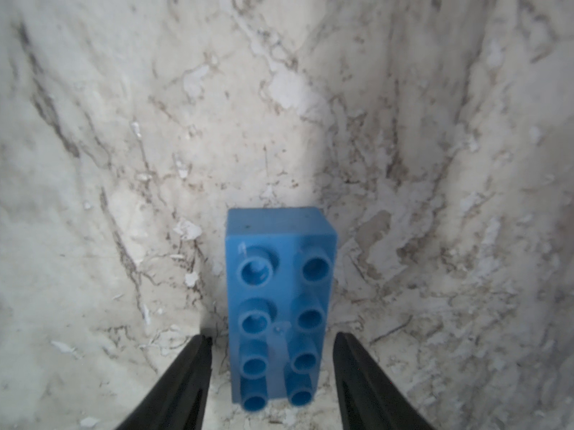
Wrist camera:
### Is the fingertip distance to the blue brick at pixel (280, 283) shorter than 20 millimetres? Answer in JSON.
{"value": false}

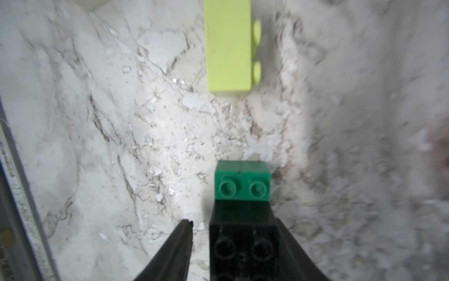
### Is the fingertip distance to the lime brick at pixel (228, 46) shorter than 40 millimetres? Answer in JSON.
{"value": false}

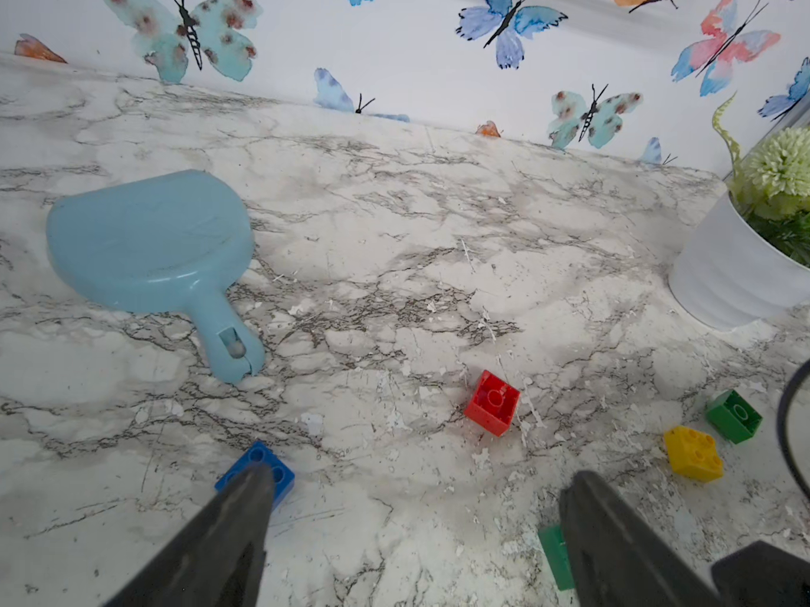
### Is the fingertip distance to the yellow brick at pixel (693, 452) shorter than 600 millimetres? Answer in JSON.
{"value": true}

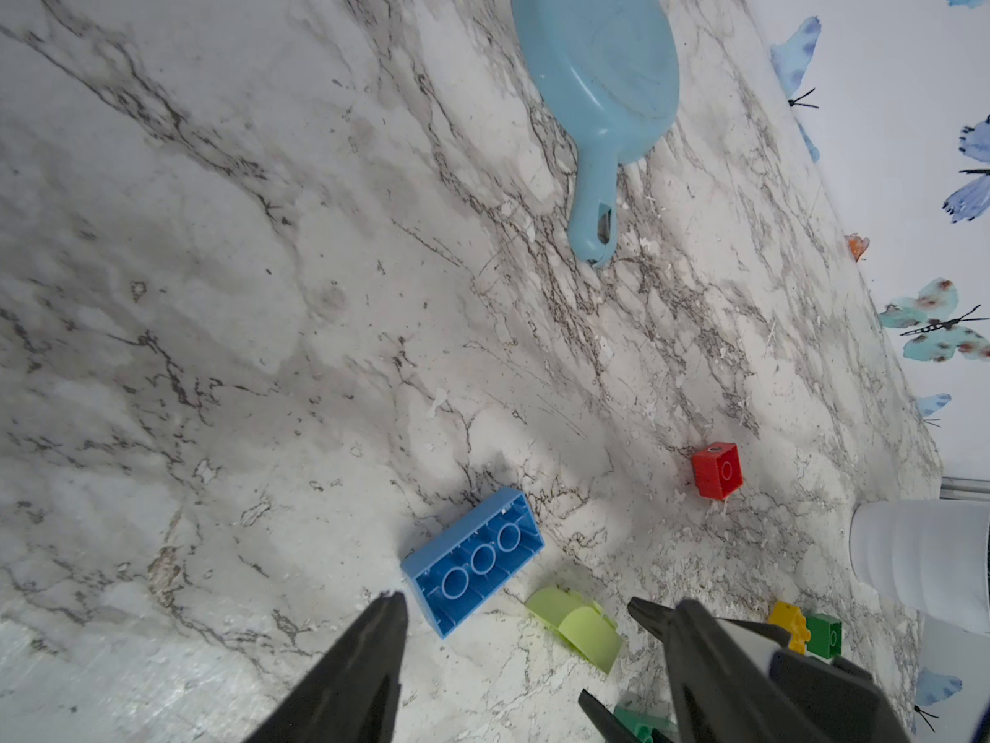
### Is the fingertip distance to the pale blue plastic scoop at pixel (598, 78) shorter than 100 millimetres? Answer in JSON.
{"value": false}

